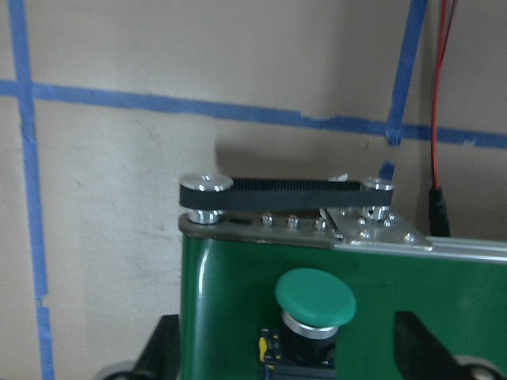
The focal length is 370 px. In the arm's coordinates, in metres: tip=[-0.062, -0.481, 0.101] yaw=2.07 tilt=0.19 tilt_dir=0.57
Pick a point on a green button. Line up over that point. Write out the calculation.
Green button: at (314, 299)
Where the gripper would land: (279, 292)
Error right in the picture ≈ 0.016 m
Error up in the picture ≈ -0.002 m
Picture right, in the arm's axes = (cos(yaw), sin(yaw)) = (cos(2.07), sin(2.07)) = (-0.479, 0.878)
Picture up, in the arm's axes = (-sin(yaw), cos(yaw)) = (-0.878, -0.479)
Move = error right * picture right + error up * picture up = 0.016 * (-0.479, 0.878) + (-0.002) * (-0.878, -0.479) = (-0.006, 0.015) m
Target = tip + move = (-0.062, -0.481) + (-0.006, 0.015) = (-0.068, -0.466) m
Length of the move = sqrt((-0.006)^2 + 0.015^2) = 0.016 m
Lined up before moving (within 0.02 m)? 0.016 < 0.02, so yes
